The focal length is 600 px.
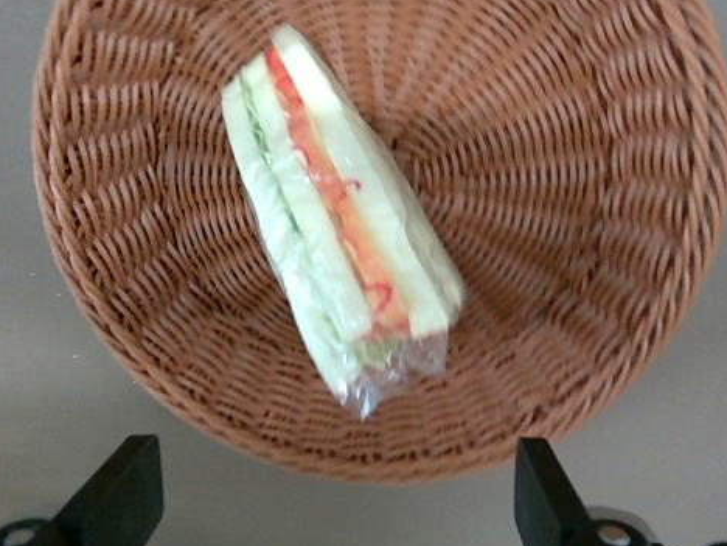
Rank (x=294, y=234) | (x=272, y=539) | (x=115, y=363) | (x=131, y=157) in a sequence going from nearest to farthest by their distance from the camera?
(x=294, y=234)
(x=131, y=157)
(x=115, y=363)
(x=272, y=539)

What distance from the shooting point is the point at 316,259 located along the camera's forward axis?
0.210 meters

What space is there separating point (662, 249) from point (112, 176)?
250 mm

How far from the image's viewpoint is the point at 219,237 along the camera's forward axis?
307 millimetres

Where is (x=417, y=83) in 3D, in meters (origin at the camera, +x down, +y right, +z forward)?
(-0.089, 0.025, 0.279)

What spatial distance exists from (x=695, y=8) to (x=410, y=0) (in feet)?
0.384

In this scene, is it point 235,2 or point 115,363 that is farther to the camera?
point 115,363

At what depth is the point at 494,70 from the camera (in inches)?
10.72

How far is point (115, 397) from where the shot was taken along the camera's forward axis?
360 millimetres

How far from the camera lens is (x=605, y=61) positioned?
10.01 inches

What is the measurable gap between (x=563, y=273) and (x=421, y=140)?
9.7 cm

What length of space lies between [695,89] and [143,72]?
0.234 m

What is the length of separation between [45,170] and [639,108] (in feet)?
0.845

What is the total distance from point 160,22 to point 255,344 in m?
0.163

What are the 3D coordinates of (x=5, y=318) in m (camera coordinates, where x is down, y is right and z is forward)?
(0.025, -0.201, 0.346)

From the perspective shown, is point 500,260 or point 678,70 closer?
point 678,70

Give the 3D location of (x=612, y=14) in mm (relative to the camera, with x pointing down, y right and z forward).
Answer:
(-105, 101, 236)

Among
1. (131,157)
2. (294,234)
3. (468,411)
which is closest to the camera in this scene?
(294,234)

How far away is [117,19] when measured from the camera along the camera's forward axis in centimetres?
25.1

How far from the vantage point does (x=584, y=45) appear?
0.258m

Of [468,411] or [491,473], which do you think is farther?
[491,473]

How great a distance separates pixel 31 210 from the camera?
32.3 centimetres

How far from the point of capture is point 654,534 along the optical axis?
37.0 centimetres
